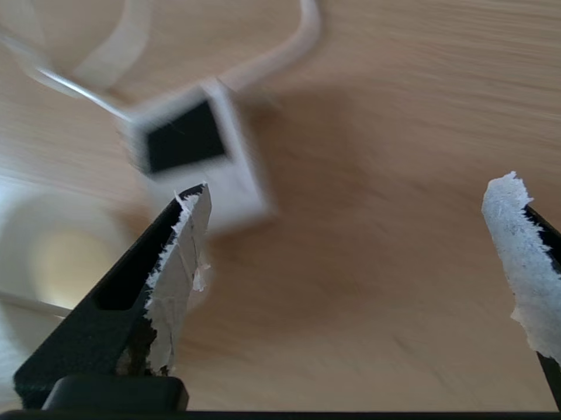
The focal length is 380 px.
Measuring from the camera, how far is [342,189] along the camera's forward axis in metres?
0.185

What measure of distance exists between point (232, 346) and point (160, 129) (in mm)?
116

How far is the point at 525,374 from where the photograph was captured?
0.528 feet

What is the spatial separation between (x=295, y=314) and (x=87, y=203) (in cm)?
13.3

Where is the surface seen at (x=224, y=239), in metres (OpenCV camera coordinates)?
(-0.029, 0.015, 0.201)

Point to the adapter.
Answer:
(198,158)

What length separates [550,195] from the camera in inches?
6.31

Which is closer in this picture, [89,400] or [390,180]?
[89,400]

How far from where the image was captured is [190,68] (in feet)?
0.678

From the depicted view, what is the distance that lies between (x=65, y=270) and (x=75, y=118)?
0.086 m

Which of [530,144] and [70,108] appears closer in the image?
[530,144]

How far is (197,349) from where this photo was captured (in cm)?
20.3

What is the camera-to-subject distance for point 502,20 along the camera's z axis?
0.167 m

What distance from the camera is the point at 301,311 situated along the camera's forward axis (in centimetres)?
18.9

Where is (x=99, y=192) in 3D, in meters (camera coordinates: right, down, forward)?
(-0.100, -0.010, 0.222)

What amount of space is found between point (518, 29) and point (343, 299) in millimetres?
151

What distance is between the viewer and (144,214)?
0.214 m
